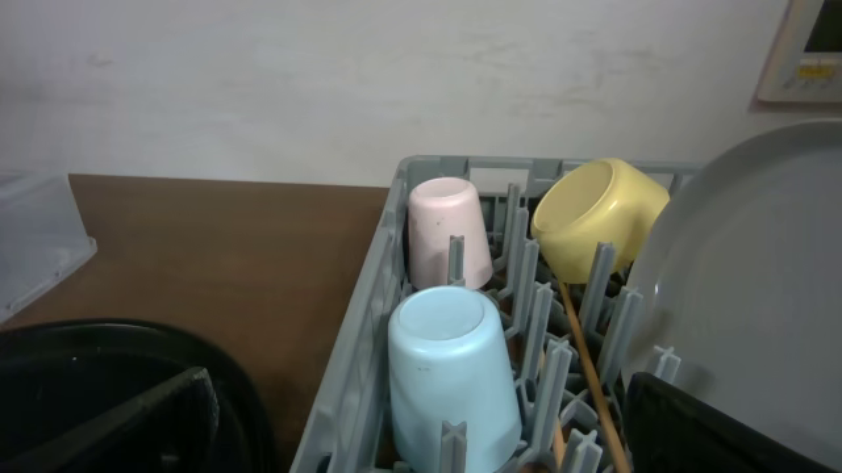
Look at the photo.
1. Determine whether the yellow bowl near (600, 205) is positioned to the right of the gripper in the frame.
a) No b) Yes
b)
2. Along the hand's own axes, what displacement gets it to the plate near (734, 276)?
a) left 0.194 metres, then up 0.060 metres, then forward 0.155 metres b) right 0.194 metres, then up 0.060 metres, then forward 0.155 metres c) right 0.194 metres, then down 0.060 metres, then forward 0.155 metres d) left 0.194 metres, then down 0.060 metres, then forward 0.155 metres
c)
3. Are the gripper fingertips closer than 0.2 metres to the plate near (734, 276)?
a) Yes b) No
b)
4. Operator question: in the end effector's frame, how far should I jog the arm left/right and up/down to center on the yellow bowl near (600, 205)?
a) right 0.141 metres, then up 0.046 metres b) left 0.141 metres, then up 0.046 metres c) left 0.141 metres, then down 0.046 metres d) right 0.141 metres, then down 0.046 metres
d)
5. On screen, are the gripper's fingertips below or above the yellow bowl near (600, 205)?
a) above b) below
b)
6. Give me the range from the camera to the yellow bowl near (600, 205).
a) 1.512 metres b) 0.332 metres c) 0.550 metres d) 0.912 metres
b)
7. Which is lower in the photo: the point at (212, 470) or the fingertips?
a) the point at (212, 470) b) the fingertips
a)
